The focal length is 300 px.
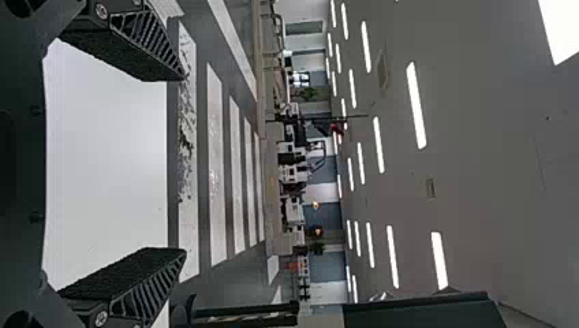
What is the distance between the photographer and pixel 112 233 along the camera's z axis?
0.454m

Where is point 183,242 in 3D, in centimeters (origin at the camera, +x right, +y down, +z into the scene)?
(-89.3, 64.6, 239.1)

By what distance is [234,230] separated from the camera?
3.968 meters

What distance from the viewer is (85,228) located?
404 millimetres

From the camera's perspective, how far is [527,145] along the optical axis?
86.78 inches

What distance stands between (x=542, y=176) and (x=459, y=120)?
1.211 m

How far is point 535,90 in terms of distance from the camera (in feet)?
6.832

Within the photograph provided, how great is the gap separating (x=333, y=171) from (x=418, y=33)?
8462 millimetres

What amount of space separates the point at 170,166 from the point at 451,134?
116.98 inches

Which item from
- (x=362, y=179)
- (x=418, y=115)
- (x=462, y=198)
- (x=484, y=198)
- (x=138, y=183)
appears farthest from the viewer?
(x=362, y=179)

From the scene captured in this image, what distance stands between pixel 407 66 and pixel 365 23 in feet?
10.103

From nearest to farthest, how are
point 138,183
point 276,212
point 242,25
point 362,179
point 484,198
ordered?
1. point 138,183
2. point 484,198
3. point 242,25
4. point 276,212
5. point 362,179

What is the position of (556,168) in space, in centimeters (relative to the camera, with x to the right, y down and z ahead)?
(174.9, 4.0, 196.1)

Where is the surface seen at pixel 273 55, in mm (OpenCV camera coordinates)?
(-497, -2624, 7235)

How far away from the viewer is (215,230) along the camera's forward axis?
10.410ft

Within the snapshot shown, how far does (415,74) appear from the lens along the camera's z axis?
4.256 metres

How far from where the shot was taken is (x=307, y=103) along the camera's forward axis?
481.01 inches

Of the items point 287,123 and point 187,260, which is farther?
point 287,123

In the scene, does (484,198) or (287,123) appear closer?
(484,198)

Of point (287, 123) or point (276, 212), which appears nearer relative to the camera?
point (276, 212)

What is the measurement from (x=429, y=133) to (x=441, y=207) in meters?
0.978

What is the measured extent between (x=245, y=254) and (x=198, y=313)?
2011 mm

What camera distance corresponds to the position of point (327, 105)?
39.887 ft
